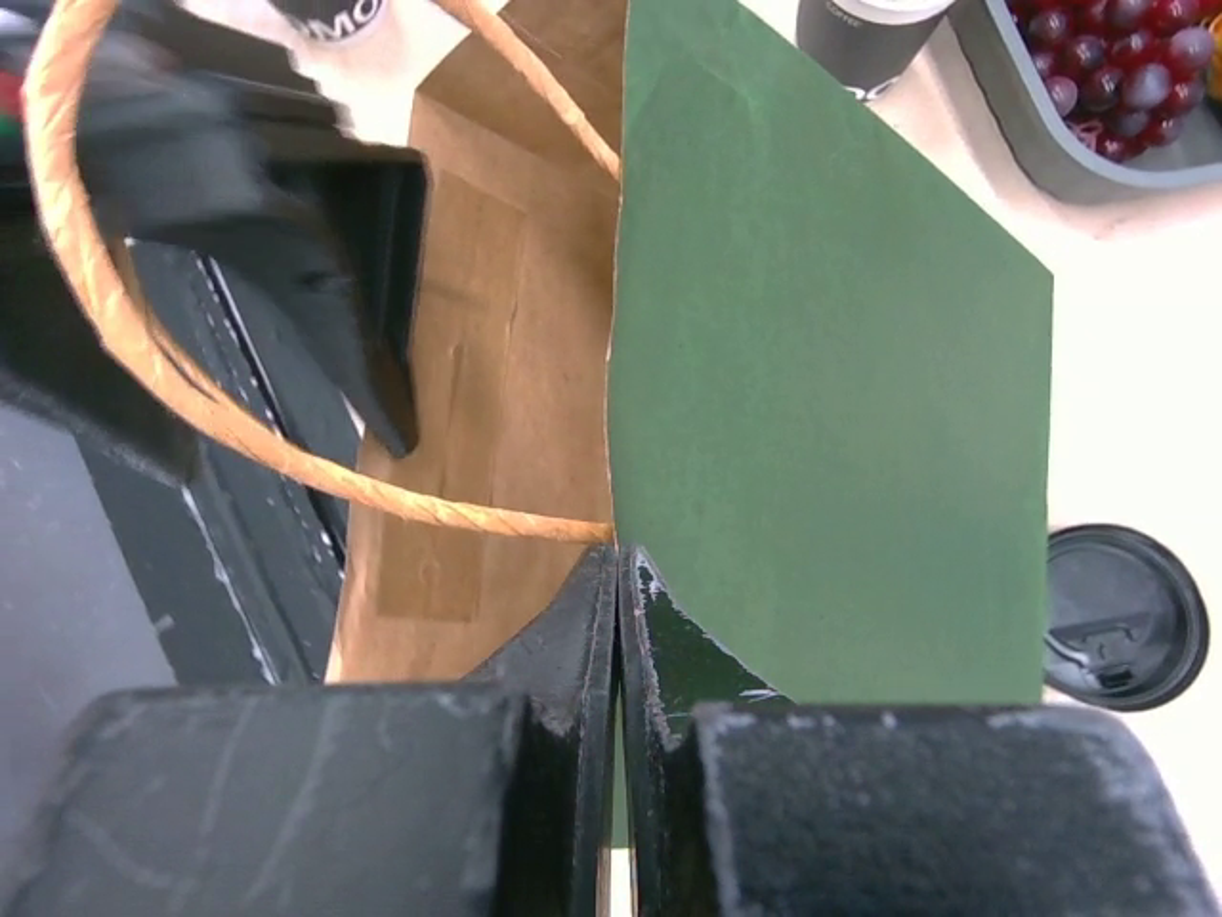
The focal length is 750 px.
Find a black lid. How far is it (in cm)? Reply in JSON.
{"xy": [1127, 640], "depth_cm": 38.0}
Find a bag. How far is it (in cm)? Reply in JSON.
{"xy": [825, 411], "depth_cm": 20.9}
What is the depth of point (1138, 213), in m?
0.424
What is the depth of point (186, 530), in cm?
42.8
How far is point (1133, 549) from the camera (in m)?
0.386
